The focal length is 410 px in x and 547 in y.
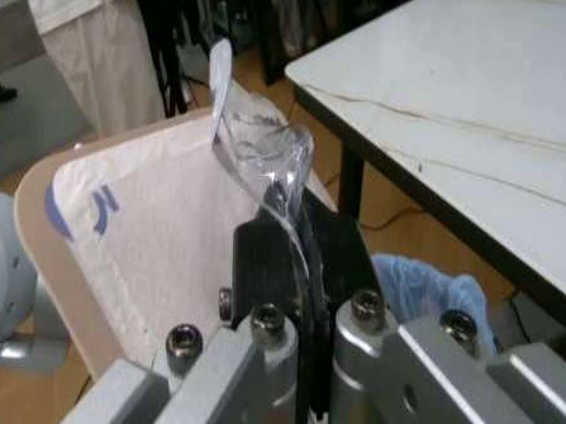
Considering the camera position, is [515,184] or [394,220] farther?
[394,220]

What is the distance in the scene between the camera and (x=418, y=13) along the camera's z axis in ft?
2.689

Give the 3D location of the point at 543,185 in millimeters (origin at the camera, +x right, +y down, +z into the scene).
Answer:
(270, -21, 451)

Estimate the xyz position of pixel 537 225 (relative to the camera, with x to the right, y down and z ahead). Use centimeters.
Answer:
(24.5, 1.0, 41.9)

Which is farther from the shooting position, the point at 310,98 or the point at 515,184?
the point at 310,98

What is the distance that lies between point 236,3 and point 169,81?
163.3 cm

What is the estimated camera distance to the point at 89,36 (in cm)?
106.1

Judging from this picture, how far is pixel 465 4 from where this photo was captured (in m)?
0.793

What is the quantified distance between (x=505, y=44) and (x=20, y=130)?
312.5 cm

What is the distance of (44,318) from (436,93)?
547mm

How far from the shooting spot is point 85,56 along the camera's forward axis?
3.521 feet

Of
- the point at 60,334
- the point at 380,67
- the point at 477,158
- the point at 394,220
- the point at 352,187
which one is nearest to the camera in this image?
the point at 60,334

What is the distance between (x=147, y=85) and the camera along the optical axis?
1180mm

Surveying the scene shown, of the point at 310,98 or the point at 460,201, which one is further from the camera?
the point at 310,98

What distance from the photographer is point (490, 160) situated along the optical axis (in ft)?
1.619

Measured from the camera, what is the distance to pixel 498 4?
0.768 m

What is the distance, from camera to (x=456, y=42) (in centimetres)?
70.5

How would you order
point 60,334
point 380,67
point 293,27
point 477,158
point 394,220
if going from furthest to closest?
point 293,27, point 394,220, point 380,67, point 477,158, point 60,334

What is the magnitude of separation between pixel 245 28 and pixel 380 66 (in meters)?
2.454

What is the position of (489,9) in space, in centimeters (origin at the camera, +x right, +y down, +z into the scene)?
(36.6, -27.2, 76.0)

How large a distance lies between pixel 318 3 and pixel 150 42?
1421 millimetres

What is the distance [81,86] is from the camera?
1114 mm

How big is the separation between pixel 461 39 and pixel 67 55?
97.2 centimetres
